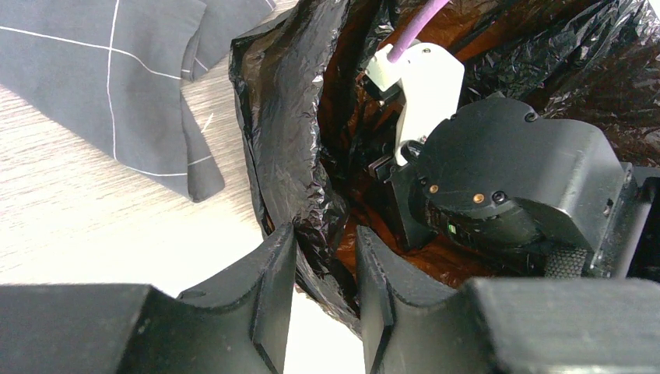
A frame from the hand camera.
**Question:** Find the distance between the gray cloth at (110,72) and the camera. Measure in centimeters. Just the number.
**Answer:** 27.5

